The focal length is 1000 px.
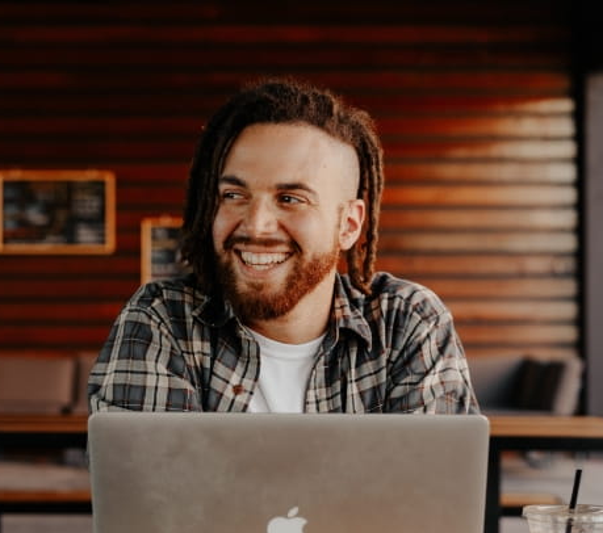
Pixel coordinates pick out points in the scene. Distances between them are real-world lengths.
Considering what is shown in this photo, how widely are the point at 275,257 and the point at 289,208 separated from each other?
9cm

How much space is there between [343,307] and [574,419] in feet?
6.76

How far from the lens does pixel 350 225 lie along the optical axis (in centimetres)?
187

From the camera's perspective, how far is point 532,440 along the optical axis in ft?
9.62

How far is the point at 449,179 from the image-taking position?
756cm

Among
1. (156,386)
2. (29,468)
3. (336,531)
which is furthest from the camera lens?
(29,468)

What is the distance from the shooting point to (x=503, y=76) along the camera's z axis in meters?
7.61

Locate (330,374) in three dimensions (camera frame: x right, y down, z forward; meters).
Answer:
(0.05, 0.20, 1.80)

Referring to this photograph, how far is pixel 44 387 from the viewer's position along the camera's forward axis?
7.21m

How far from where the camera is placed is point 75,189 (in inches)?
294

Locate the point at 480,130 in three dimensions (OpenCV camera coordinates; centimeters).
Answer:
(135, -102, 759)

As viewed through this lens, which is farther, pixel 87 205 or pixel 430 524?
pixel 87 205

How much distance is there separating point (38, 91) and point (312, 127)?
6177 mm

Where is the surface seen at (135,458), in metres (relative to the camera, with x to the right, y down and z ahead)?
(-0.17, 0.20, 1.01)

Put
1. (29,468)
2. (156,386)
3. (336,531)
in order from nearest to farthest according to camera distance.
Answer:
(336,531) < (156,386) < (29,468)

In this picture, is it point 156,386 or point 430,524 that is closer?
point 430,524

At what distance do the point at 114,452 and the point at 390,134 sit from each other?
672 centimetres

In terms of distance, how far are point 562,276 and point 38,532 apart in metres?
4.47

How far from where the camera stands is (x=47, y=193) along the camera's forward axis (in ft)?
24.5

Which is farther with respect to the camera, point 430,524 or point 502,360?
point 502,360

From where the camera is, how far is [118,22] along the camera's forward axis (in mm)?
7556

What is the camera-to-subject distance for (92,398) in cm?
166

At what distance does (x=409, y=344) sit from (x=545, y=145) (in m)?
6.11
